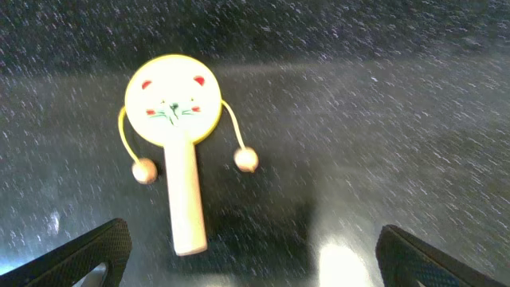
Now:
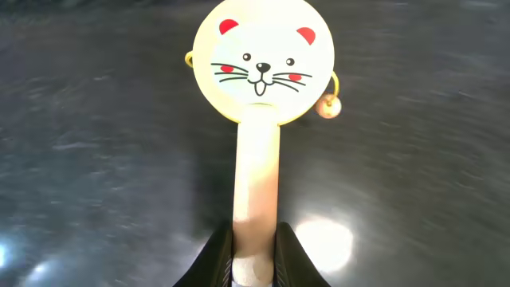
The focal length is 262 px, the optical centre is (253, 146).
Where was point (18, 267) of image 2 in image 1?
out of view
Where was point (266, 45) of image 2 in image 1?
moved
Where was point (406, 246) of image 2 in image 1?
out of view
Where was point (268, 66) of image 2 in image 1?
moved
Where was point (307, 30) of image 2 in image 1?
moved
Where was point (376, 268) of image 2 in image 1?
out of view
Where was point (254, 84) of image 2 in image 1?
moved
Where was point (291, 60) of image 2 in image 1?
moved
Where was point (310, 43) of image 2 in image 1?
moved
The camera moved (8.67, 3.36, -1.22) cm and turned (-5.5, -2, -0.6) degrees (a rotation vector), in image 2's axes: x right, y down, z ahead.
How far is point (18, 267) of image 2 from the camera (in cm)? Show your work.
Match in image 1: out of view, so can't triangulate
Estimated depth: about 15.5 cm
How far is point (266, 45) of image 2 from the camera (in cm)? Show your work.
Match in image 1: it moved, so can't triangulate
Estimated depth: about 8.3 cm
